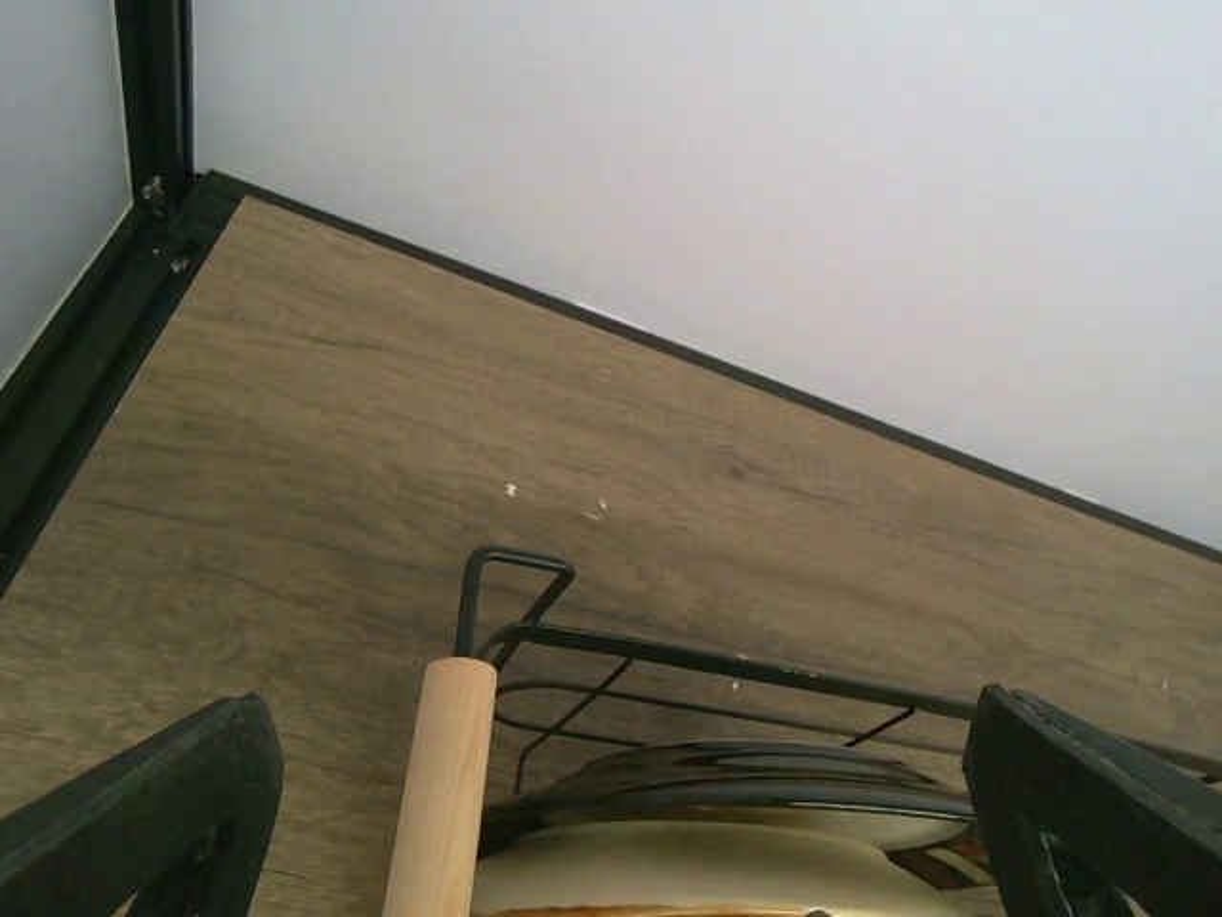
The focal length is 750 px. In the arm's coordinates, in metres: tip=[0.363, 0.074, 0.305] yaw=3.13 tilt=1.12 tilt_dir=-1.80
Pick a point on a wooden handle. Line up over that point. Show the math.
Wooden handle: pixel (443, 782)
Where the gripper would land: (450, 853)
Gap right in the image: about -0.003 m
Gap up in the image: about 0.015 m
Image right, in the arm's axes = (cos(yaw), sin(yaw)) = (cos(3.13), sin(3.13)) = (-1.000, 0.012)
Image up, in the arm's axes = (-sin(yaw), cos(yaw)) = (-0.012, -1.000)
Move = gap right * image right + gap up * image up = -0.003 * (-1.000, 0.012) + 0.015 * (-0.012, -1.000) = (0.003, -0.015) m
New position = tip + move = (0.363, 0.074) + (0.003, -0.015) = (0.366, 0.059) m
Length of the move = sqrt(0.003^2 + (-0.015)^2) = 0.015 m
Lined up before moving (within 0.02 m)? 0.015 < 0.02, so yes
